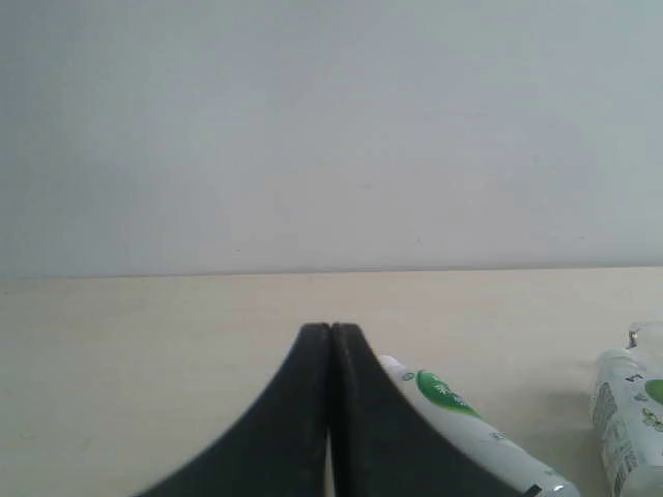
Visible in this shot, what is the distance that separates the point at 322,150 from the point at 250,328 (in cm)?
24.5

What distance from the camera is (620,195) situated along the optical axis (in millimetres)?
731

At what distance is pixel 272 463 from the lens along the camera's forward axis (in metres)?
0.065

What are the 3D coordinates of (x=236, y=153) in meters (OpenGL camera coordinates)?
(-0.119, 0.092, -0.652)

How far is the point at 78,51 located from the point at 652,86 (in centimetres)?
71.1

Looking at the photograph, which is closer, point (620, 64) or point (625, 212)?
point (620, 64)

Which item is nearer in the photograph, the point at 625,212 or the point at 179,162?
the point at 179,162

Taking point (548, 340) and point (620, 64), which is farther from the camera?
point (620, 64)

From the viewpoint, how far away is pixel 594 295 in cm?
66.4

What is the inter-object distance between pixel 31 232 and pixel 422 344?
1.688 ft

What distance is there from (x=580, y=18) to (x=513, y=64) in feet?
0.304

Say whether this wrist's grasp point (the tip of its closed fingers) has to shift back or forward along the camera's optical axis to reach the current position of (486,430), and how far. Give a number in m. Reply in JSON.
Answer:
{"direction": "forward", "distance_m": 0.223}

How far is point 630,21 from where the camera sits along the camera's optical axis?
63.3 cm

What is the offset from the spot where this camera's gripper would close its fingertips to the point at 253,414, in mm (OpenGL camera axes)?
(-13, 3, 41)

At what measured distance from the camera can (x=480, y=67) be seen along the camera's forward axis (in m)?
0.639

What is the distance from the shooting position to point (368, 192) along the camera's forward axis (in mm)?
690

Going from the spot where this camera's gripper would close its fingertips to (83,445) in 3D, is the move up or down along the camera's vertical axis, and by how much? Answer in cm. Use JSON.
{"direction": "down", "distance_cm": 14.1}

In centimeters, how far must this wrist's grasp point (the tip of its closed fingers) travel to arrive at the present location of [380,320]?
48.4

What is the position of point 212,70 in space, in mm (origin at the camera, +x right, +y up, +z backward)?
(-139, 184, -610)

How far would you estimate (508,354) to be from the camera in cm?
53.2

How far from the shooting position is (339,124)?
2.132ft

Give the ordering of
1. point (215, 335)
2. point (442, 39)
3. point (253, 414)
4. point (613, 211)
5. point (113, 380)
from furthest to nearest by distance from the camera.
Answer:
point (613, 211) > point (442, 39) > point (215, 335) > point (113, 380) > point (253, 414)

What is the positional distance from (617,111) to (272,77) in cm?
45.4

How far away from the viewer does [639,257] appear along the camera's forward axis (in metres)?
0.776

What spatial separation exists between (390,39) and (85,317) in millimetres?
483

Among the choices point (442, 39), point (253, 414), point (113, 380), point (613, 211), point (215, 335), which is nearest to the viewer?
point (253, 414)

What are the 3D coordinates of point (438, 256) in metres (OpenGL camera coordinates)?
(0.159, -0.045, -0.740)
